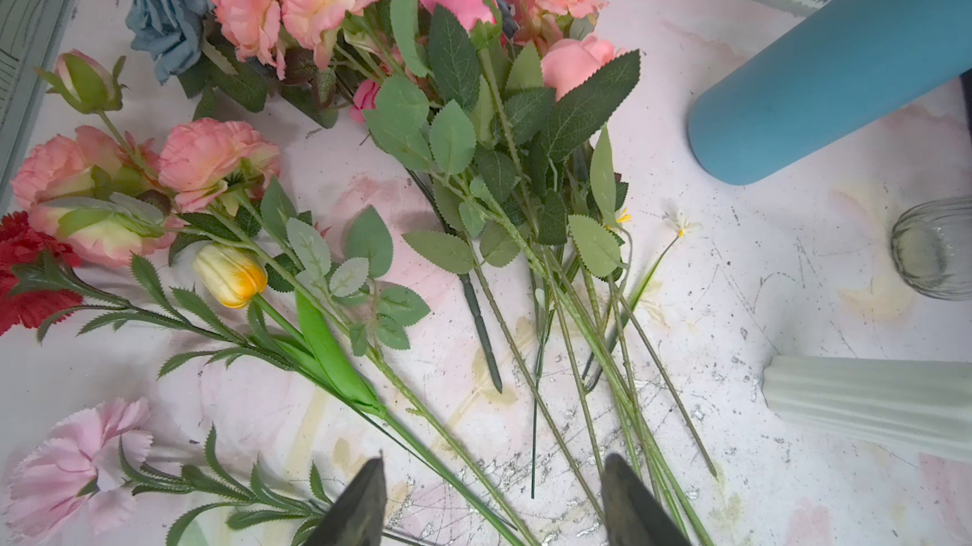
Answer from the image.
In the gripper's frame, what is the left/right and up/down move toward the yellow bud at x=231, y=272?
169mm to the left, 29mm down
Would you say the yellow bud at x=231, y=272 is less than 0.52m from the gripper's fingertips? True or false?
true
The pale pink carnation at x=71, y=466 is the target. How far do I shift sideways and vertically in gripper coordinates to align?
227mm to the left, 96mm down
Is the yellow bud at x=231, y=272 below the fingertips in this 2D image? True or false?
false
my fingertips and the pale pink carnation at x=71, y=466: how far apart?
roughly 257mm
